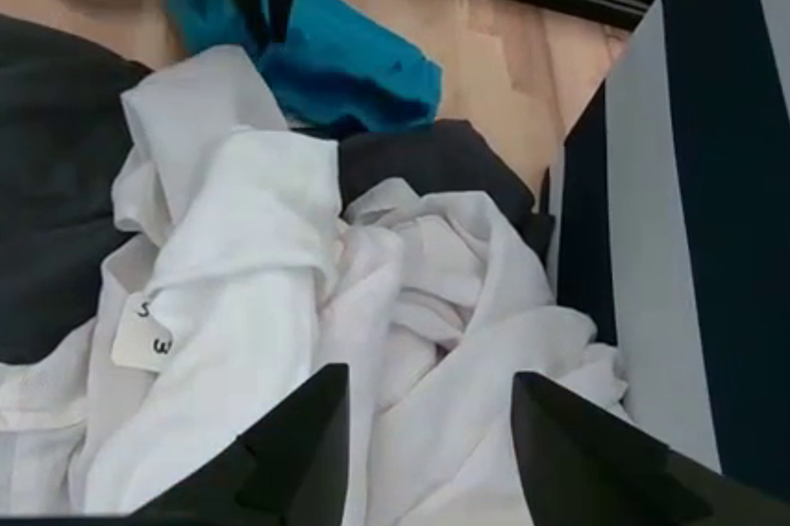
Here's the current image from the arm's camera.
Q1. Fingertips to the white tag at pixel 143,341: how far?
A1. 16.6 centimeters

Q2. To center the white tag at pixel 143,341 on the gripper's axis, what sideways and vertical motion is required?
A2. left 10.4 centimeters; down 4.7 centimeters

